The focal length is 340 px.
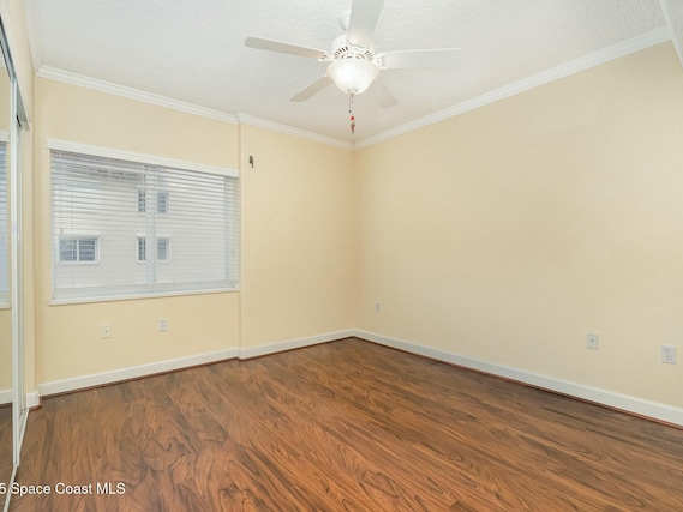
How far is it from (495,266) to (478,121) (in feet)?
4.54

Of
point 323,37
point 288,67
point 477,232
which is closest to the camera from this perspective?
point 323,37

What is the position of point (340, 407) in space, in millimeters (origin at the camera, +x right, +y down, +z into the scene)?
(-8, 1107, 2510)

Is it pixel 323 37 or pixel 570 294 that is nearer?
pixel 323 37

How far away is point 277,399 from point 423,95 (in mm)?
2909

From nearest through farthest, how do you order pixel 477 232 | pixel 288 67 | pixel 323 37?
pixel 323 37 < pixel 288 67 < pixel 477 232

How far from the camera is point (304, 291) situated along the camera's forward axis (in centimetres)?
414

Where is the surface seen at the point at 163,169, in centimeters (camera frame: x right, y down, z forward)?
(-169, -82, 328)

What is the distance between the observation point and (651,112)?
2273 millimetres

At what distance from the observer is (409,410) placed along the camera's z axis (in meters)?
2.44

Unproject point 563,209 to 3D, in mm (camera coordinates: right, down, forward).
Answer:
(1758, -370, 2693)

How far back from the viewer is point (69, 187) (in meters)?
2.83

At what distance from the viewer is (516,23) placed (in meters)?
2.16

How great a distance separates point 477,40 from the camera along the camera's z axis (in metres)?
2.32

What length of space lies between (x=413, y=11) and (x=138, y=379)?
3.53 meters

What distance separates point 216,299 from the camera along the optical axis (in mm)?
3575

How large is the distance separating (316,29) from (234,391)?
8.92 feet

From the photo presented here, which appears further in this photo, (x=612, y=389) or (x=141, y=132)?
(x=141, y=132)

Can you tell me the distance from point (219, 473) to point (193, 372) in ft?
5.45

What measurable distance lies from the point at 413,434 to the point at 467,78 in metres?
2.75

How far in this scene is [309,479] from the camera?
173 cm

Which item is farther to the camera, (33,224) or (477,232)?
(477,232)

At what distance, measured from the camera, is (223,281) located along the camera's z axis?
12.1 ft
